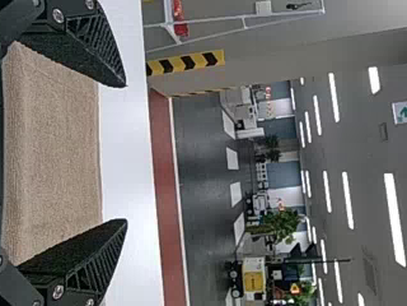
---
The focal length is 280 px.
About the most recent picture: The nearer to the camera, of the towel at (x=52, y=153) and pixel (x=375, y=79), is the towel at (x=52, y=153).
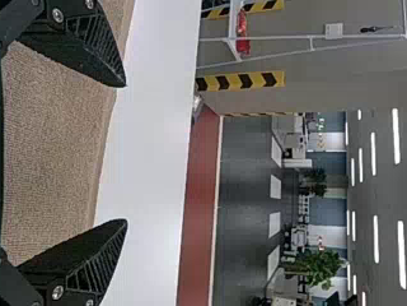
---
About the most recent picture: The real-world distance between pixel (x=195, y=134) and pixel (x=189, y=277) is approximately 1.30 m.
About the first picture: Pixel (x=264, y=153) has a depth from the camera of 9.16 m.
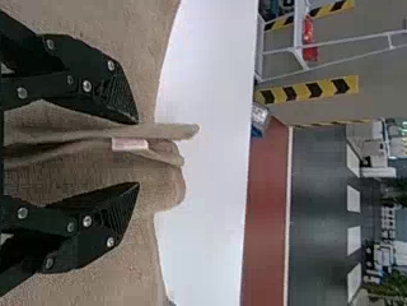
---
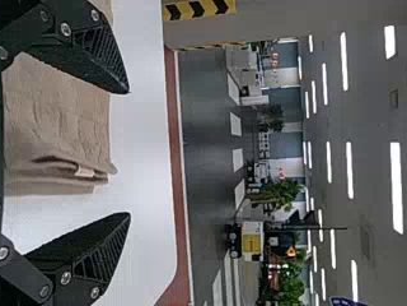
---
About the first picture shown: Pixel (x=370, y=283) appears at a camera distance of 4.89 m.
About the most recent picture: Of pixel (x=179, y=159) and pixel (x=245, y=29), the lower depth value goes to pixel (x=245, y=29).
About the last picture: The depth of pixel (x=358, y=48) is 4.90 m.
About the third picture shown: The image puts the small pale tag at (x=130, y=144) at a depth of 0.26 m.
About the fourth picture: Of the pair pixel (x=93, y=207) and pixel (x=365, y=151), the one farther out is pixel (x=365, y=151).
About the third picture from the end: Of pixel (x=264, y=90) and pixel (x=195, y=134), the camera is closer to pixel (x=264, y=90).
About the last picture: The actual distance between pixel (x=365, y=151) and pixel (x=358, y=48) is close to 1.94 m.
